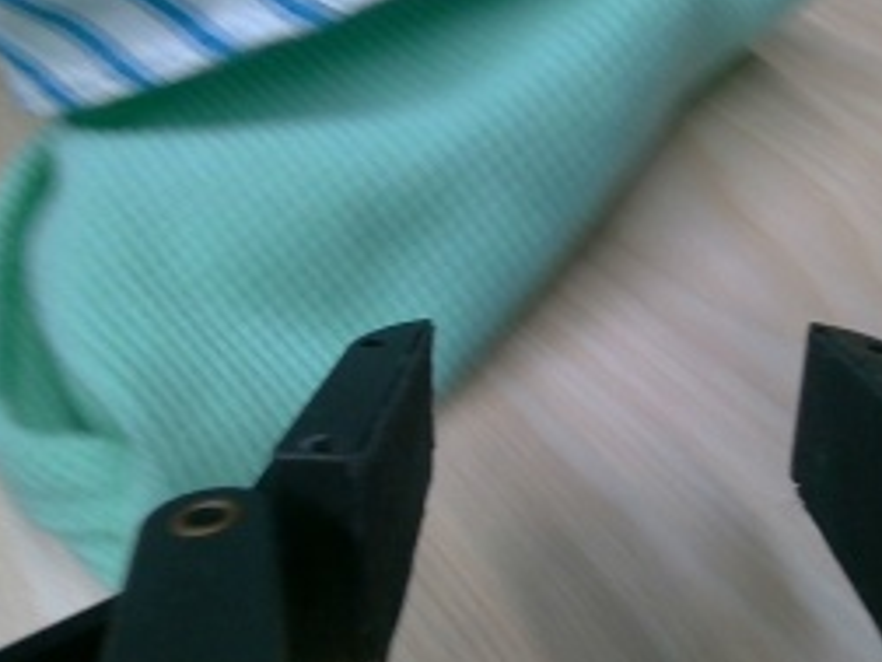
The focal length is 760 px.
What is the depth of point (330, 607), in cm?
6.8
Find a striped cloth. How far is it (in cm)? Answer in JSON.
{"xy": [113, 5], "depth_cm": 12.4}
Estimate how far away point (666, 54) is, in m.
0.146
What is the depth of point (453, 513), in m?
0.127
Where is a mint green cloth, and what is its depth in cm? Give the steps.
Location: (344, 190)
Edge pixels: (319, 37), (494, 337)
Span in pixels = sqrt((494 - 319)**2 + (337 - 37)**2) = 347 px
True span ~ 6.3 cm
Distance from the camera = focal length * true span / span in pixels = 760 * 6.3 / 347 = 13.8 cm
